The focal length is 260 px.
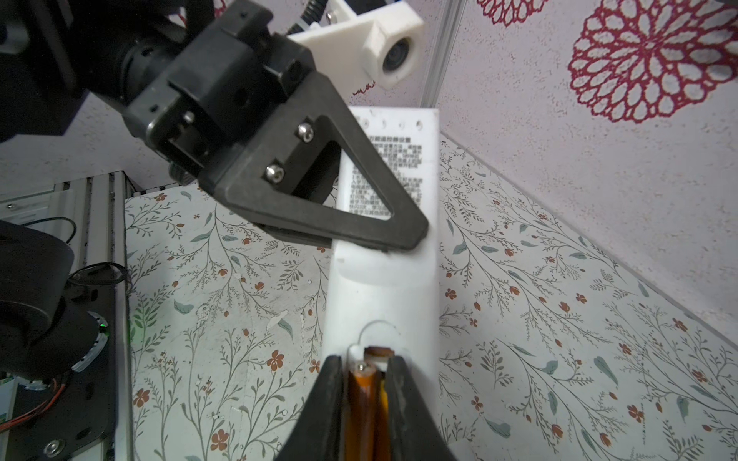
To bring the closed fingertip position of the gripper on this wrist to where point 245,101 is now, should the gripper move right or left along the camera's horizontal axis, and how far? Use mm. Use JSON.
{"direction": "left", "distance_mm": 46}

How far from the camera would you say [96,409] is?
24.2 centimetres

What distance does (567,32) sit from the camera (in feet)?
1.54

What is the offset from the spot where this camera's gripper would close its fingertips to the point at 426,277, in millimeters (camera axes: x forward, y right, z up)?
(14, 26, 29)

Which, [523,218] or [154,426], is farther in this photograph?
[523,218]

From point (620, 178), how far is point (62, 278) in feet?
2.56

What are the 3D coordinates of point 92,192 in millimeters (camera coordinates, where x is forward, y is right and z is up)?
(429, -456, 48)

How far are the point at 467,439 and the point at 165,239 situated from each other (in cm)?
46.3

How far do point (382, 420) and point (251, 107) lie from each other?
0.395 ft

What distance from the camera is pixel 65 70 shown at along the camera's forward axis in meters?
0.13

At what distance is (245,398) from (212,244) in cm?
21.3

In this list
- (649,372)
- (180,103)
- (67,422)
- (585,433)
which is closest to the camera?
(180,103)

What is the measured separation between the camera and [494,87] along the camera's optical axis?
0.61 meters

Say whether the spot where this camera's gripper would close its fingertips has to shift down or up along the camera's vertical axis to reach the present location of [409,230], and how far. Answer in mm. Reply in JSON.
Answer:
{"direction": "up", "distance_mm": 48}

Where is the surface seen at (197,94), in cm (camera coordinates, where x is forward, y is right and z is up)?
(8.7, -5.7, 4.0)

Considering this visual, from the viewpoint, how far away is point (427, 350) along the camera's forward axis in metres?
0.10

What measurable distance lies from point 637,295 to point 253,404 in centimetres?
58.9

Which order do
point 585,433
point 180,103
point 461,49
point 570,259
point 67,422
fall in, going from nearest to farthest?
point 180,103 < point 67,422 < point 585,433 < point 570,259 < point 461,49

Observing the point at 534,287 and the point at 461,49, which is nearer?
the point at 534,287

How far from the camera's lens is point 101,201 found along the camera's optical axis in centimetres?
41.8

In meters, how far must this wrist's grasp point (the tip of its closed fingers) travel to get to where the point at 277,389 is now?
0.24

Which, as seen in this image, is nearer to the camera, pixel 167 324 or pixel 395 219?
pixel 395 219

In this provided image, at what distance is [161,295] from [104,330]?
59 millimetres

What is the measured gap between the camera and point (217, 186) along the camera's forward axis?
10.0 cm

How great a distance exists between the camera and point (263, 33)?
0.342ft

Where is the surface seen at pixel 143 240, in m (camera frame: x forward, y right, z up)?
(0.380, -0.328, -0.023)

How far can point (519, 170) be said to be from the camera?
0.61 m
